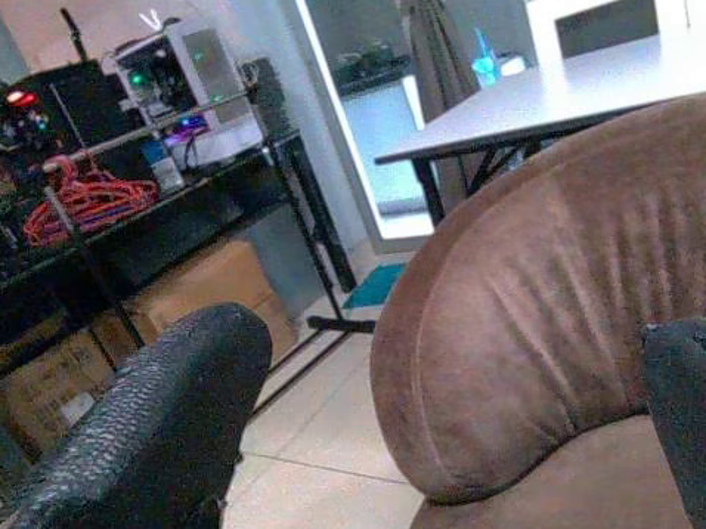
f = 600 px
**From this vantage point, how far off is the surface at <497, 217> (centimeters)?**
76.0 centimeters

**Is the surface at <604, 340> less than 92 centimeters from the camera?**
Yes

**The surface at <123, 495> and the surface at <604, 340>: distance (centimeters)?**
75.1 centimeters

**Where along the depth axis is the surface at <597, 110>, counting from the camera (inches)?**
35.0 inches

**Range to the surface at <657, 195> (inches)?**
27.6 inches

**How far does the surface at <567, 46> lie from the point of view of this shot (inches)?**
57.9 inches

